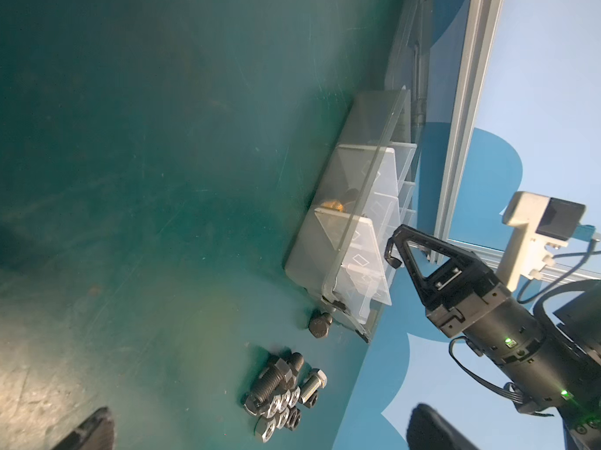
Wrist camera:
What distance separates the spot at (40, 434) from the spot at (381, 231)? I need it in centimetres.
~28.7 cm
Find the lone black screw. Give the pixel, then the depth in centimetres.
(319, 324), 35.6 cm
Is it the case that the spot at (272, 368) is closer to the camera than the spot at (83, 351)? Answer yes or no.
no
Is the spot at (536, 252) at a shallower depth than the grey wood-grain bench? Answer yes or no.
no grey wood-grain bench visible
